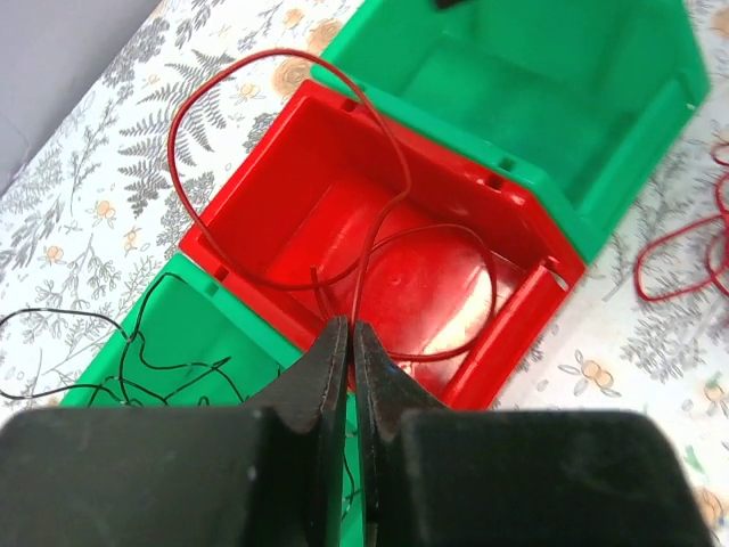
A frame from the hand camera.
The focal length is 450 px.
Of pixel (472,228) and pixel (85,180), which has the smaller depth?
pixel (472,228)

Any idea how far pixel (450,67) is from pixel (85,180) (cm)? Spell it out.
thirty-one centimetres

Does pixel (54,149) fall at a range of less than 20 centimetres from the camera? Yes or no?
no

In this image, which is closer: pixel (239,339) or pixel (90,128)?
pixel (239,339)

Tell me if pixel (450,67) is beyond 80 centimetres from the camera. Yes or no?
no

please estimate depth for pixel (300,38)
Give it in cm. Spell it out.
thirty-six centimetres

